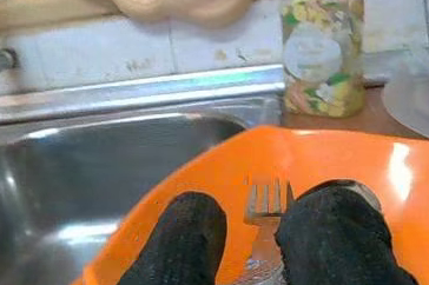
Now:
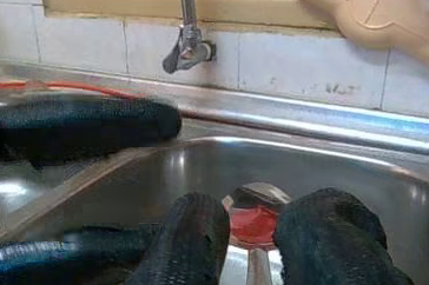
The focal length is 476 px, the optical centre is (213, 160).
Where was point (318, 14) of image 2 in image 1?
[99, 2]
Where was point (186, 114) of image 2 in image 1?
[4, 122]
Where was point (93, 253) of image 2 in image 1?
moved
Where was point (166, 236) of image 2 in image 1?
on the gripper
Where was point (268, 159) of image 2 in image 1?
[87, 140]
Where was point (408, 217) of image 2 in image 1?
hidden
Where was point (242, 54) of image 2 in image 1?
[43, 54]
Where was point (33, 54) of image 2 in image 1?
out of view
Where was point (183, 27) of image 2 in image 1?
out of view
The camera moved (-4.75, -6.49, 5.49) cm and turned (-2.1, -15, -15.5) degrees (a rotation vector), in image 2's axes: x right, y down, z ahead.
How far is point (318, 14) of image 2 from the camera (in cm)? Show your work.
Match in image 1: (99, 2)
Lens distortion: small
Corrected for the turn = (99, 2) rotated by (2.1, 15, 15.5) degrees = (272, -23)
Disparity in x = 272 - 318 = -46 px
Pixels from centre = 272 - 213 = 59 px
Depth = (focal length * move right - pixels from centre * move ahead) / disparity = (476 * (-4.75) - 59 * 5.49) / (-46) = (-2261 - 323.91) / (-46) = -2584.91 / (-46) = 56.2 cm
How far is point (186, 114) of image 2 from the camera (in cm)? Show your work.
Match in image 1: (4, 122)
Lens distortion: small
Corrected for the turn = (4, 122) rotated by (2.1, 15, 15.5) degrees = (156, 73)
Disparity in y = 73 - 114 = -41 px
Pixels from centre = 73 - 160 = -87 px
Depth = (focal length * move down - pixels from centre * move ahead) / disparity = (476 * (-6.49) - (-87) * 5.49) / (-41) = (-3089.24 - (-477.63)) / (-41) = -2611.61 / (-41) = 63.7 cm
